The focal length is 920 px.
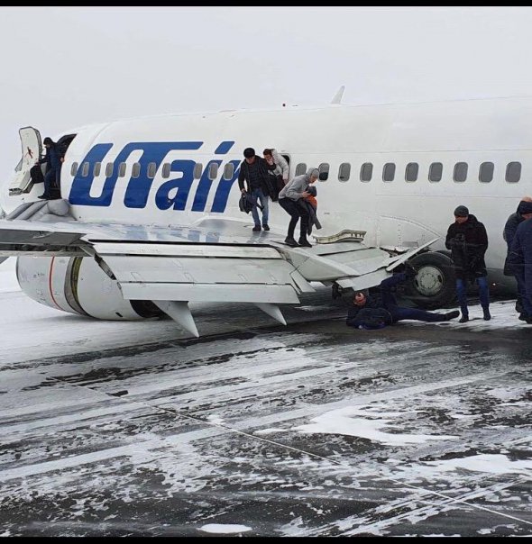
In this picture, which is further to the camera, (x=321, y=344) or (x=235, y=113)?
(x=235, y=113)

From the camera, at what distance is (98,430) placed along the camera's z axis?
9.44 m

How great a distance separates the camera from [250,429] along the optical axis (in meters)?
9.35

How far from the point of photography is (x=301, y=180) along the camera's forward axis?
15773 millimetres

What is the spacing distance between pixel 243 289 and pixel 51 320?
5.44 meters

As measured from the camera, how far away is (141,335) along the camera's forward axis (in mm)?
15109

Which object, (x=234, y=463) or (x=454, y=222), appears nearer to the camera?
(x=234, y=463)

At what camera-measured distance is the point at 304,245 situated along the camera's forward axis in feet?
51.8

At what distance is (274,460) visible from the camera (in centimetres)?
833

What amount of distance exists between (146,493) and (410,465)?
2.32 meters

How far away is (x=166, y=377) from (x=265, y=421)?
255 centimetres

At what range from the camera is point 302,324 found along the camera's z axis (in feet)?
51.6

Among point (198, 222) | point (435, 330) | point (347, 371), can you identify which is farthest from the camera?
point (198, 222)

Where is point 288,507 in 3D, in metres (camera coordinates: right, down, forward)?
(0.17, 1.83, 7.13)

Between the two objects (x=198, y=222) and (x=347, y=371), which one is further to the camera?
(x=198, y=222)

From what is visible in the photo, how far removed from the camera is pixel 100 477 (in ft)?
26.1

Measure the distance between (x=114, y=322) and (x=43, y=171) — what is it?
5.85 meters

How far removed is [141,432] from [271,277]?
209 inches

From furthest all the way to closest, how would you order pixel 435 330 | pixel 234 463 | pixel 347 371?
pixel 435 330 → pixel 347 371 → pixel 234 463

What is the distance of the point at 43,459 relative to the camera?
8539 mm

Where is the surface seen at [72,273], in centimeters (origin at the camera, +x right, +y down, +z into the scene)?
(-336, 2, 1596)

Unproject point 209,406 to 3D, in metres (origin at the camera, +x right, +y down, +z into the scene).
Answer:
(-0.63, 1.51, 10.30)

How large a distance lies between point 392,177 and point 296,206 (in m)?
1.91
